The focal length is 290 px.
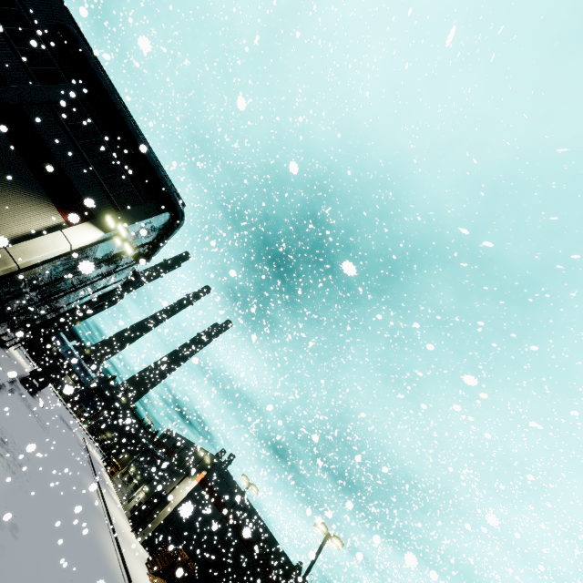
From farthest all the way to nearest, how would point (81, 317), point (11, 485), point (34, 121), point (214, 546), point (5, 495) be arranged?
1. point (81, 317)
2. point (214, 546)
3. point (34, 121)
4. point (11, 485)
5. point (5, 495)

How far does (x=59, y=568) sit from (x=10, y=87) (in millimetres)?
23728

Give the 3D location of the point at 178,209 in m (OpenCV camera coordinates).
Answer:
(-7.58, -5.45, 19.48)

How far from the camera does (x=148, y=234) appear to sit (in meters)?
24.0

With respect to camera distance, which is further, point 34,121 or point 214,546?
point 214,546

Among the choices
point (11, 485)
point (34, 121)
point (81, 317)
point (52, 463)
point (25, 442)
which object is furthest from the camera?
point (81, 317)

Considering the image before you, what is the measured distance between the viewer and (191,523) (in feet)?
113

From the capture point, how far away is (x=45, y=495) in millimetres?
16609

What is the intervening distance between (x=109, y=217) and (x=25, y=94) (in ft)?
26.4

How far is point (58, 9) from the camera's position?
1836cm

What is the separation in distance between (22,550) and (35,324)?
2720cm

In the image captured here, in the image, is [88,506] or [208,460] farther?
[208,460]

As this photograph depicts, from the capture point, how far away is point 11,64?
16.3 m

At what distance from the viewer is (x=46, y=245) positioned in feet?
51.3

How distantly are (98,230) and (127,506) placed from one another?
4047 centimetres

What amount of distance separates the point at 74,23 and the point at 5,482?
26.4 m

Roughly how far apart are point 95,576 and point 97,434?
73207mm

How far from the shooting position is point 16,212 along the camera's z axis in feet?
50.2

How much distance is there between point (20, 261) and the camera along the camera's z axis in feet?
48.8

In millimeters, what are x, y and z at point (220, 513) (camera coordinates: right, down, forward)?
(-8900, 27964, 36750)

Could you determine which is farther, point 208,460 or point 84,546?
point 208,460

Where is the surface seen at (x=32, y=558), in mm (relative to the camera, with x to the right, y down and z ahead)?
(-9634, 9939, 10836)

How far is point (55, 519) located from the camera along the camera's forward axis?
15438 millimetres
